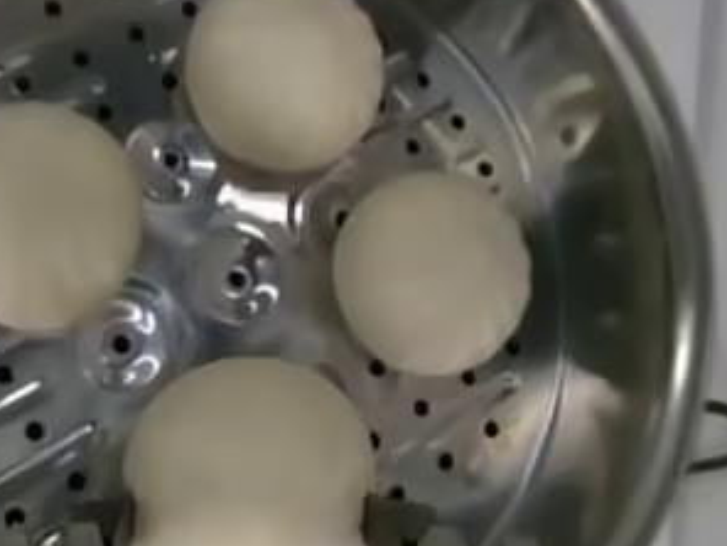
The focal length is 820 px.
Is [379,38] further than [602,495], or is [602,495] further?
[379,38]

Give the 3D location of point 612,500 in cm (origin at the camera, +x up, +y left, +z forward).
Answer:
(-7.3, -7.7, 27.3)

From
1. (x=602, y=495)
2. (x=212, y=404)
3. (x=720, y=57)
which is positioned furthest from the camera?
(x=720, y=57)

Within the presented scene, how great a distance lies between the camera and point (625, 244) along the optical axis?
31.4cm

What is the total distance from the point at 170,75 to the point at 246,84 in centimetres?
4.2

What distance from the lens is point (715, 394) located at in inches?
21.79

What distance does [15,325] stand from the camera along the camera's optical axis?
259 millimetres

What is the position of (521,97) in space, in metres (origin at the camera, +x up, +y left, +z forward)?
(0.067, -0.059, 0.338)

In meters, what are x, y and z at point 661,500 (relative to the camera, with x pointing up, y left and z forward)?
(-0.071, -0.090, 0.268)

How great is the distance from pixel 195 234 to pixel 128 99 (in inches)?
2.31

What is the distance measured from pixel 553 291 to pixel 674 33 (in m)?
0.355

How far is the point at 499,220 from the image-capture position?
0.310 metres

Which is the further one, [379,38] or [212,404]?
[379,38]

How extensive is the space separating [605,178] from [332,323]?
0.111 meters

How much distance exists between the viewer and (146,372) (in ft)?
0.937

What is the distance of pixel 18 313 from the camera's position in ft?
0.836

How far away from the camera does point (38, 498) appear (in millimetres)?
261

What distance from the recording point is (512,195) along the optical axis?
0.343 metres

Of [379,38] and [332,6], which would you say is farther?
[379,38]

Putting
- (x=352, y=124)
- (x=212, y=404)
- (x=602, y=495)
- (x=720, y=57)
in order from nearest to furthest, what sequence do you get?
(x=212, y=404) → (x=602, y=495) → (x=352, y=124) → (x=720, y=57)

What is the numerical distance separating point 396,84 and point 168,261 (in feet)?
0.403

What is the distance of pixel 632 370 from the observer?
29.7 cm

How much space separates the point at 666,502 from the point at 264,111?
0.607ft
